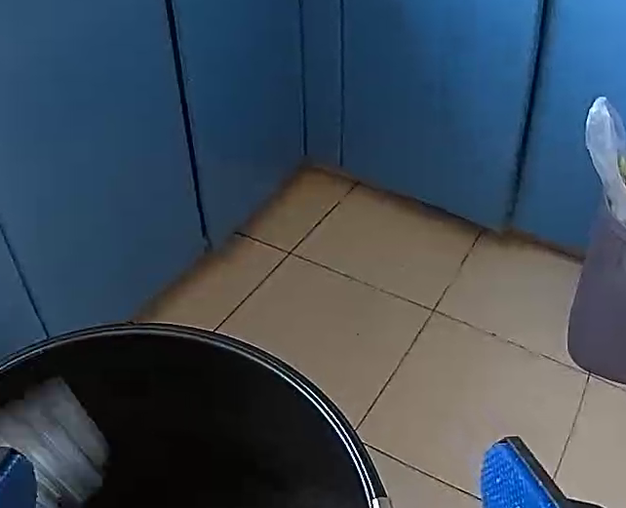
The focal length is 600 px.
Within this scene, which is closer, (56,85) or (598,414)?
(56,85)

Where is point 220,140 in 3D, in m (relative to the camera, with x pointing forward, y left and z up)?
(1.026, 0.158, 0.198)

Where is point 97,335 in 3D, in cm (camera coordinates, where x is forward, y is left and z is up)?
(28.1, 10.6, -4.0)

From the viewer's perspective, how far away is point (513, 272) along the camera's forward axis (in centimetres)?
111.6

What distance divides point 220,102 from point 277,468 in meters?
0.784

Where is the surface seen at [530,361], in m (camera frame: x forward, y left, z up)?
(0.954, -0.369, -0.176)

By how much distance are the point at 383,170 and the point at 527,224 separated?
318mm

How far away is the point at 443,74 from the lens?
3.389ft

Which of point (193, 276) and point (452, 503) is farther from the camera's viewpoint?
point (193, 276)

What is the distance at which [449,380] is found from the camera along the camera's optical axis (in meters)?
0.927

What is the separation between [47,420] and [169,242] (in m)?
0.739

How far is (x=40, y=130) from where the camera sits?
0.685 m

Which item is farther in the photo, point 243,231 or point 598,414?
point 243,231

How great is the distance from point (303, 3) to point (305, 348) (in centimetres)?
65.0

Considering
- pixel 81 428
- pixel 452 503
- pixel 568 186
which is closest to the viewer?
pixel 81 428

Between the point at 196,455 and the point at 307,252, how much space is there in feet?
2.742

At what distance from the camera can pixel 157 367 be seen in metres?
0.294

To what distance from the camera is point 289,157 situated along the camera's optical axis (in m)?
1.255

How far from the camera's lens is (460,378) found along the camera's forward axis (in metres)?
0.931

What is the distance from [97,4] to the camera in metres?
0.691

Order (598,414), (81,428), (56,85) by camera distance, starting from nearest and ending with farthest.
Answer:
(81,428) < (56,85) < (598,414)

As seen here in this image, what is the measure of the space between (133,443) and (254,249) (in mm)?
849

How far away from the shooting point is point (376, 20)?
3.415 ft
